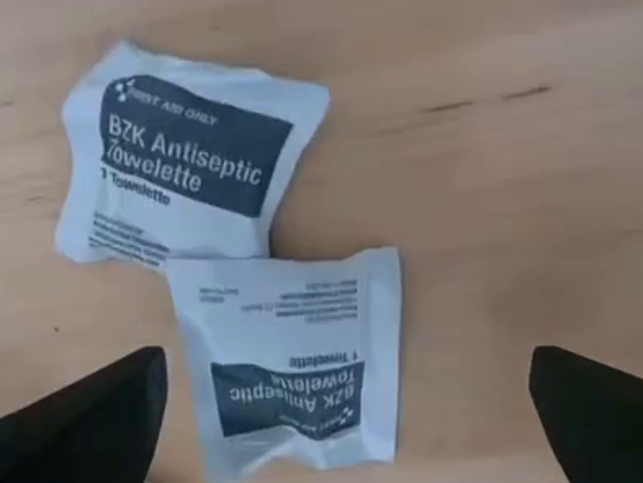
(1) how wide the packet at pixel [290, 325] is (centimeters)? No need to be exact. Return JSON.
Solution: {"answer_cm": 5}
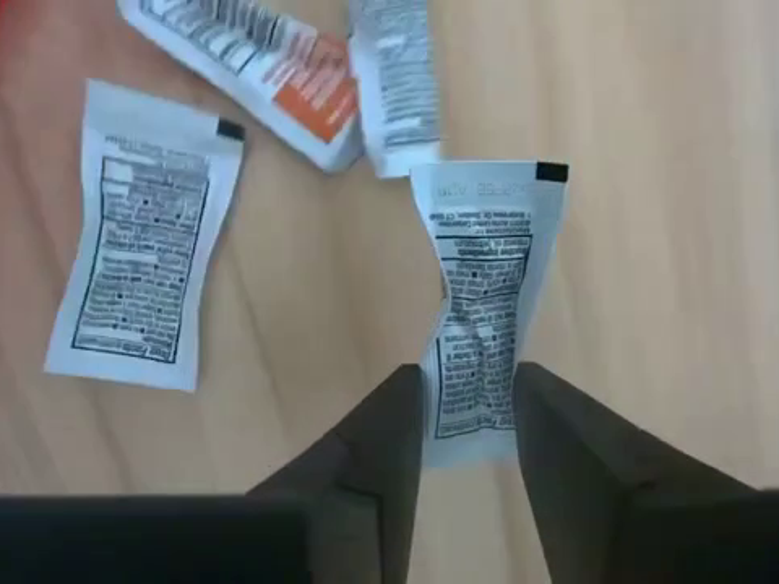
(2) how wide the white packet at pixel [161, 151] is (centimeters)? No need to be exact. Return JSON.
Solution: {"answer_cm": 3}
